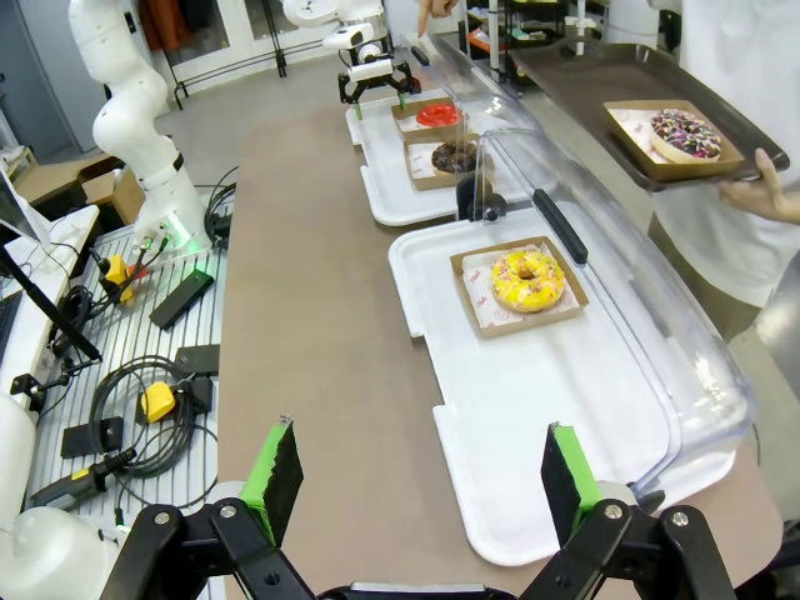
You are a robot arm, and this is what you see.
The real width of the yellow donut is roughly nine centimetres.
